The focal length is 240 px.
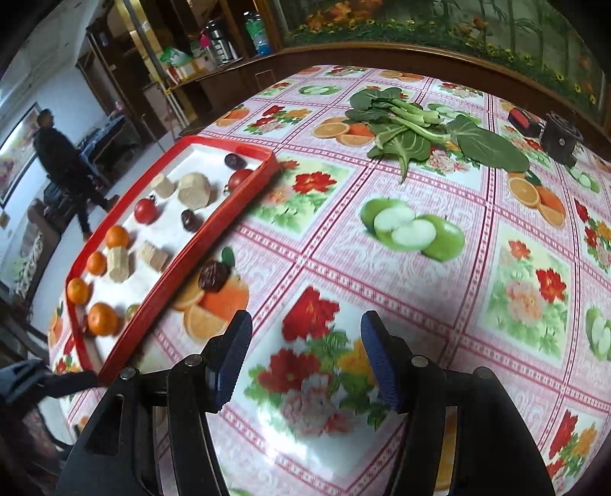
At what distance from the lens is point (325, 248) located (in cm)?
17.6

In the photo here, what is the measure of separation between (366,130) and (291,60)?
1156 millimetres

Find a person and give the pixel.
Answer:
[65,164]

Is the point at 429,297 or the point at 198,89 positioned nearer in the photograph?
the point at 429,297

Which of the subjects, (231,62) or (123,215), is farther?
(231,62)

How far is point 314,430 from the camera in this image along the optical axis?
0.363ft

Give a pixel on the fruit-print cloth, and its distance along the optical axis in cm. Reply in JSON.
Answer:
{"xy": [420, 298], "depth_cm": 13.7}

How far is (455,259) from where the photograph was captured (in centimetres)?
14.3

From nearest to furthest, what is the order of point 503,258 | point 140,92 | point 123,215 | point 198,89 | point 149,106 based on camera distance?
point 503,258, point 123,215, point 198,89, point 140,92, point 149,106

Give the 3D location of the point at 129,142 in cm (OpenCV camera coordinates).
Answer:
(-278.9, -179.3, 266.6)

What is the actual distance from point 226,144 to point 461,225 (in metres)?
0.266

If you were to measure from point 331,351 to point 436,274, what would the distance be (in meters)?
0.088

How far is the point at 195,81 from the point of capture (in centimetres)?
115.1

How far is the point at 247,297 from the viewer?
170 mm

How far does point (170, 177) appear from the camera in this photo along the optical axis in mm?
294

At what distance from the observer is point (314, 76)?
404 millimetres

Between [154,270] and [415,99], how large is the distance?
0.420 metres

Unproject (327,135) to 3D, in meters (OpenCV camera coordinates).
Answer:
(0.030, -0.145, 0.260)

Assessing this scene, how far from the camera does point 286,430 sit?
113 mm
